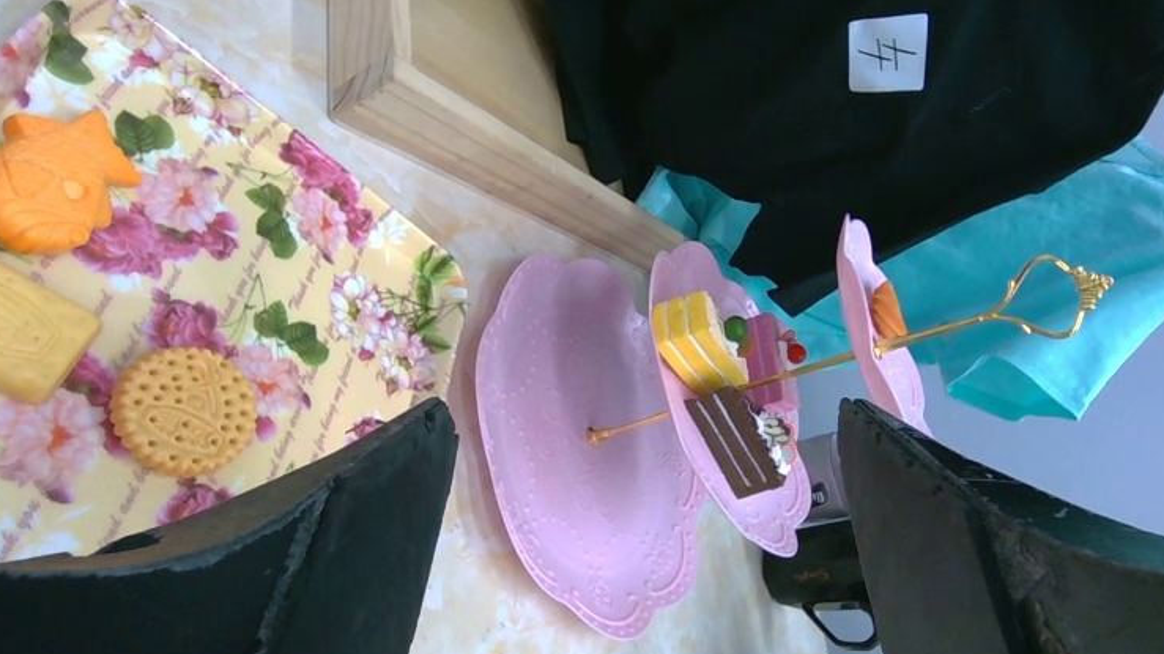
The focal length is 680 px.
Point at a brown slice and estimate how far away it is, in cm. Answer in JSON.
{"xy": [737, 440], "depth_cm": 38.6}
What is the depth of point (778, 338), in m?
0.450
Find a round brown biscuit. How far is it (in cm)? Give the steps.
Location: (185, 407)
Endpoints: (183, 347), (183, 476)
Size in the image = 476 - 347 = 129 px
Real size ≈ 4.7 cm
Depth = focal length * real size / size in the image = 680 * 4.7 / 129 = 24.8 cm
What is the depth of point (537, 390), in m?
0.443
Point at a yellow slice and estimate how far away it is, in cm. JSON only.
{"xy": [695, 342], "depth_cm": 36.3}
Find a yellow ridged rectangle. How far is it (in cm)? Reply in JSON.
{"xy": [21, 327], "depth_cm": 21.1}
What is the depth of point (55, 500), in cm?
21.4
